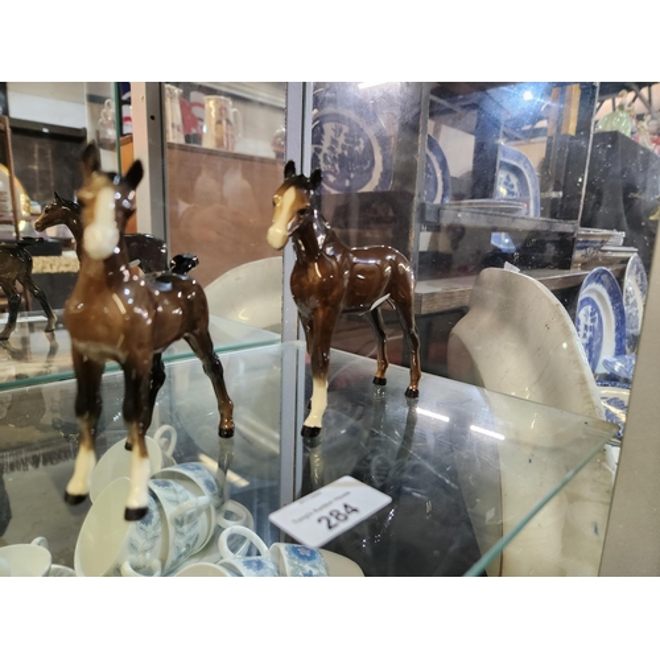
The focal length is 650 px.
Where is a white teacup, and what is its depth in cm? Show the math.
Location: (118, 533)
Edges: (75, 569), (157, 502)
Size in the image = sqrt((157 - 75)^2 + (569 - 502)^2) = 106 px
Actual size: about 8.1 cm
Distance from the camera = focal length * actual size / size in the image = 650 * 8.1 / 106 = 49.7 cm
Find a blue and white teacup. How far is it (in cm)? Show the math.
Location: (182, 520)
Edges: (174, 481), (189, 556)
Size in the image = sqrt((189 - 174)^2 + (556 - 481)^2) = 76 px
Actual size: about 6.0 cm
Distance from the camera = focal length * actual size / size in the image = 650 * 6.0 / 76 = 51.3 cm
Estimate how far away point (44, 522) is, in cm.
54.1
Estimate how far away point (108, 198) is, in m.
0.44
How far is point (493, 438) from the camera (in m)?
0.69
